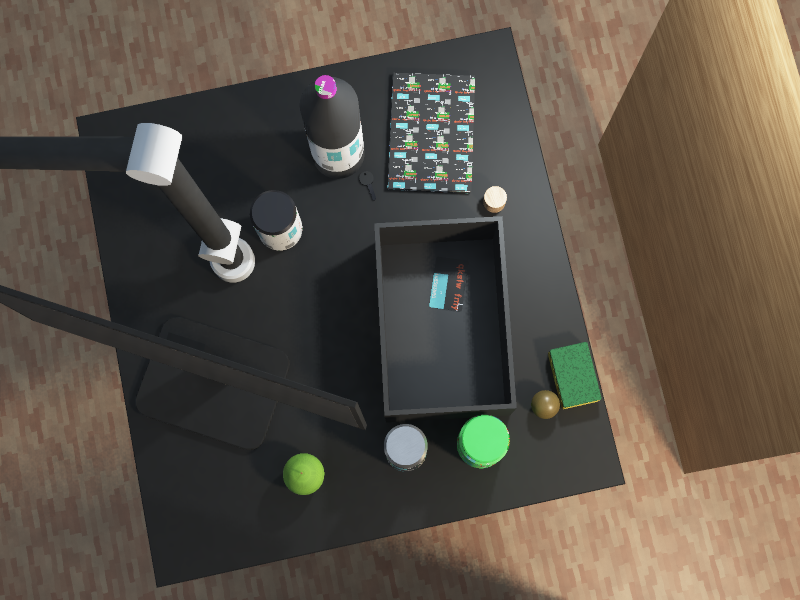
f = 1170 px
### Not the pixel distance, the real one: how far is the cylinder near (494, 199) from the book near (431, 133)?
16 cm

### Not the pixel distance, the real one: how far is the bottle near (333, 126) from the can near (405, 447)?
49 cm

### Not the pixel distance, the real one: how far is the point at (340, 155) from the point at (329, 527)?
59 cm

